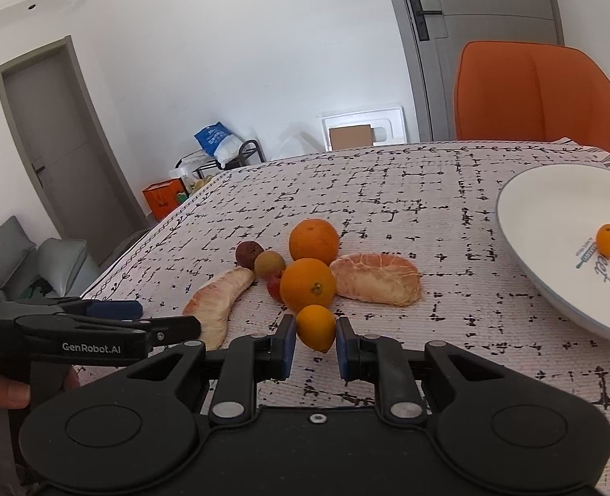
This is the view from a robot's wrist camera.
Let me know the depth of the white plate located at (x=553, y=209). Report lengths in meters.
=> Somewhere near 0.192 meters.
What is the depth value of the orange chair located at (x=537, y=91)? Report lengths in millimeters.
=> Somewhere near 466 millimeters.
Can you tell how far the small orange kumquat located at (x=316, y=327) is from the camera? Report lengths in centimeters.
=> The small orange kumquat located at (x=316, y=327) sits about 13.2 centimeters away.
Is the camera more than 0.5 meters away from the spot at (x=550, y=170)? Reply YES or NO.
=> NO
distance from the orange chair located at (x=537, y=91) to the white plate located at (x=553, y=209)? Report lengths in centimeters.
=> It's about 52.7 centimeters.
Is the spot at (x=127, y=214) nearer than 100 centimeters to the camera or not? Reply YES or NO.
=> NO
